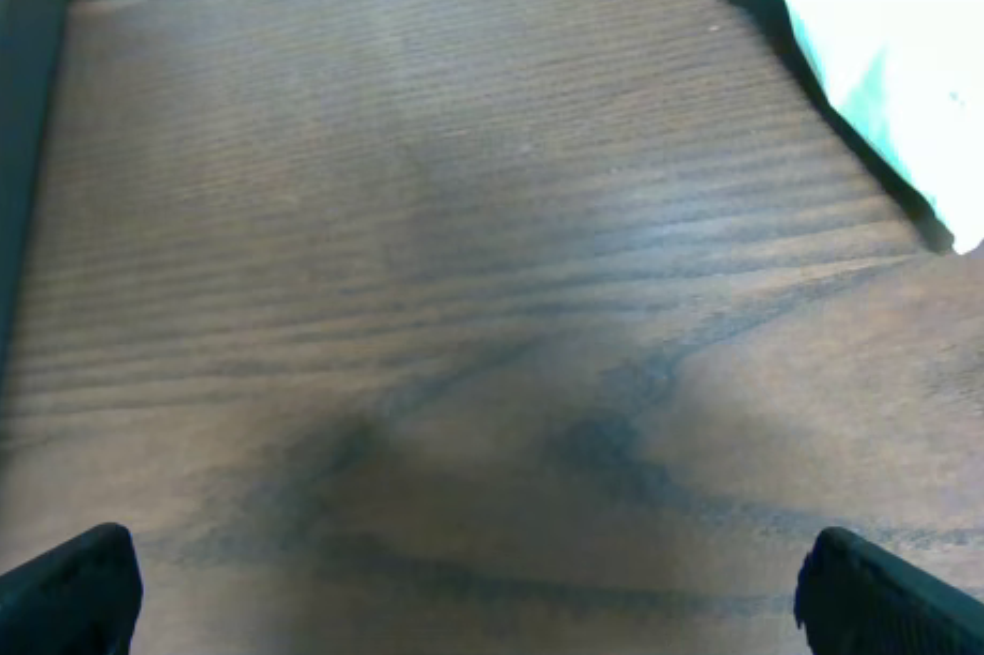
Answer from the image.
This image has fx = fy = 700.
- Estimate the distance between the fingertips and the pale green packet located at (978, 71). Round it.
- Close to 0.19 m.
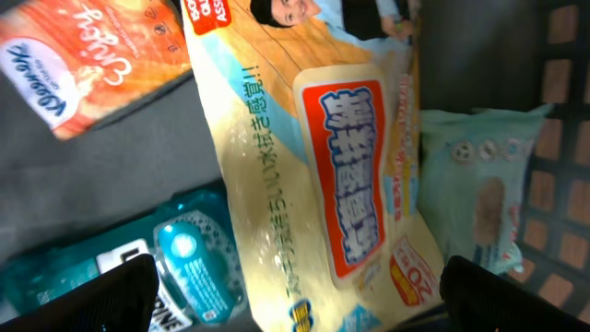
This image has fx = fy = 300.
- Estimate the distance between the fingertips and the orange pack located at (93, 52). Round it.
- Close to 0.12 m.
